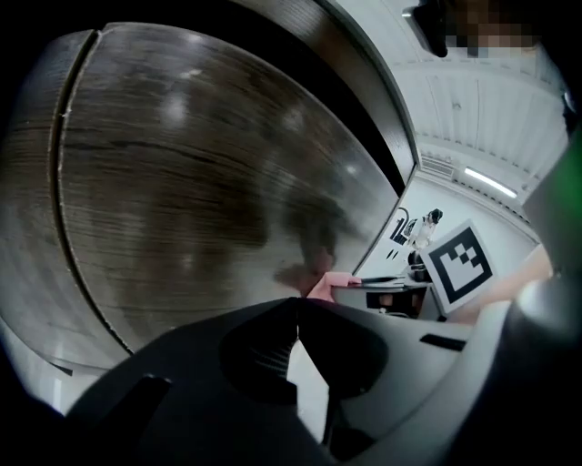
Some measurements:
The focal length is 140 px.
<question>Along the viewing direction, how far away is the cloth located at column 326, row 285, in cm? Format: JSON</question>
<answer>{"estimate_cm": 19.2}</answer>
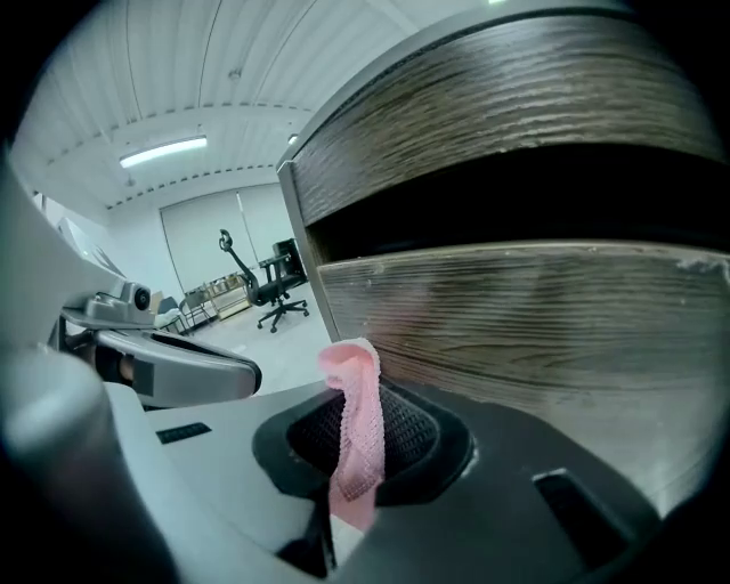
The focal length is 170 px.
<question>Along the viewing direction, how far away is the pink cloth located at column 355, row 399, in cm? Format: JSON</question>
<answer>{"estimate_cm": 8.2}</answer>
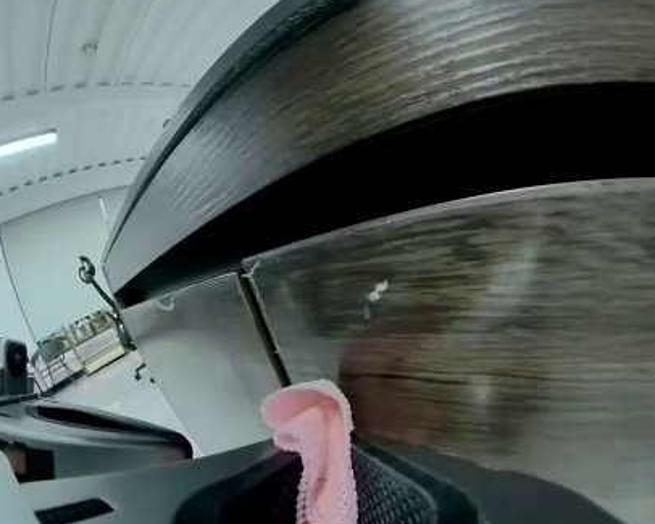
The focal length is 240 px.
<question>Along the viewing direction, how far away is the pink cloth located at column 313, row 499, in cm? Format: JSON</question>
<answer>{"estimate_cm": 6.6}</answer>
